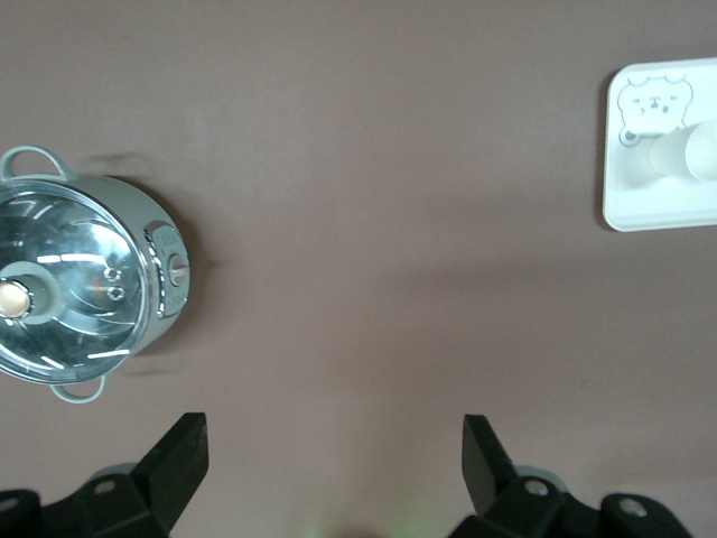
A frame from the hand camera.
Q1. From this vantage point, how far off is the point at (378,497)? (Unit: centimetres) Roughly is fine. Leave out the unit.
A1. 71

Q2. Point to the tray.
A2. (661,206)

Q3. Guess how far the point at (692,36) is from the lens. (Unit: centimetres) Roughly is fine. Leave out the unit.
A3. 57

